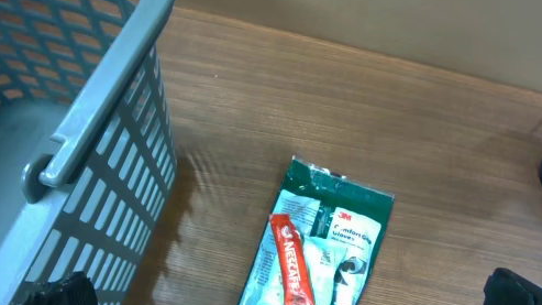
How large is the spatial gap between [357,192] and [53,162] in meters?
0.35

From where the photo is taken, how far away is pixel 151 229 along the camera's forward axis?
373mm

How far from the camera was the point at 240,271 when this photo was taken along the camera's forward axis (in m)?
0.41

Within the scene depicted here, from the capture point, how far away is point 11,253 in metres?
0.15

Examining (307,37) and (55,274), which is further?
(307,37)

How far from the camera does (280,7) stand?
1.715 ft

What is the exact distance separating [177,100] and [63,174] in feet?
1.16

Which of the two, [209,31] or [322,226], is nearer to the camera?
[322,226]

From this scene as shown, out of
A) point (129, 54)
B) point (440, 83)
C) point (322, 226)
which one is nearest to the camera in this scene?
point (129, 54)

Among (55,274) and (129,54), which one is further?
(55,274)

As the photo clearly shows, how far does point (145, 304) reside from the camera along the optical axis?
39.0 centimetres

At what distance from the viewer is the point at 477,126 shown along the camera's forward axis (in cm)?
49.9

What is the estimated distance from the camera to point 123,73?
0.18m

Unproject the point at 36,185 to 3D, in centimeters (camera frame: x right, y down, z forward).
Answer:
(-9.8, 1.4, 15.8)

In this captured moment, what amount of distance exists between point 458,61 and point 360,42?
15.3cm

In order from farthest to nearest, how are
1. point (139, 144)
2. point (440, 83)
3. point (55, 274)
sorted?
point (440, 83) → point (139, 144) → point (55, 274)

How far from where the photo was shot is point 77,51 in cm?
36.5

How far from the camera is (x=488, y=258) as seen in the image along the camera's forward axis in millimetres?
420

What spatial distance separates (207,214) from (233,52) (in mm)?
244

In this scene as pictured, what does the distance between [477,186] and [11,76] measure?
588mm

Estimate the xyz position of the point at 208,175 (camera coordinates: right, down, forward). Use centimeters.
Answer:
(-7.7, 2.9, 45.4)

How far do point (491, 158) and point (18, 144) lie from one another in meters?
0.61

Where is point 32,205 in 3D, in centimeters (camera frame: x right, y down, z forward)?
(-10.3, 2.3, 16.1)
